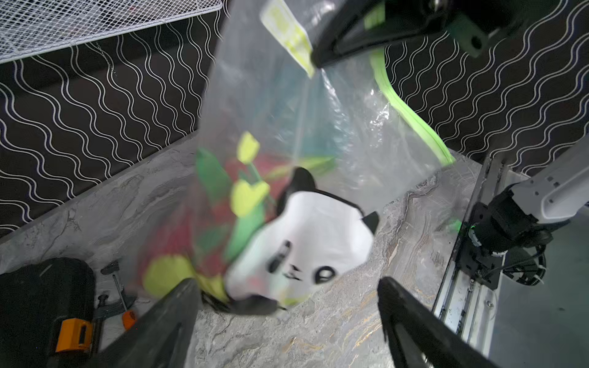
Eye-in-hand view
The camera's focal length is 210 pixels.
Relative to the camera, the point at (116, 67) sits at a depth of 0.452 m.
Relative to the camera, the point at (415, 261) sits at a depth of 0.437 m.
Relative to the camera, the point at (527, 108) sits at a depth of 0.519 m.
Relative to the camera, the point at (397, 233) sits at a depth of 0.475 m.
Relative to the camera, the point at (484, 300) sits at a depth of 0.399 m.
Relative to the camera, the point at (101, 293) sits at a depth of 0.373 m.
